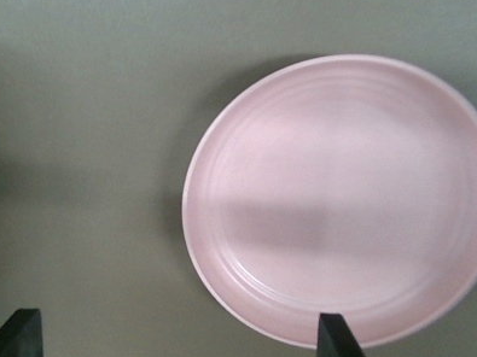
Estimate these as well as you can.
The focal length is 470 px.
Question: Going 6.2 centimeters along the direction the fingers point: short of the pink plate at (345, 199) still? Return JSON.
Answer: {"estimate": true}

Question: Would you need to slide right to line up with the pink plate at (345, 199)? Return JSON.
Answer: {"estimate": true}

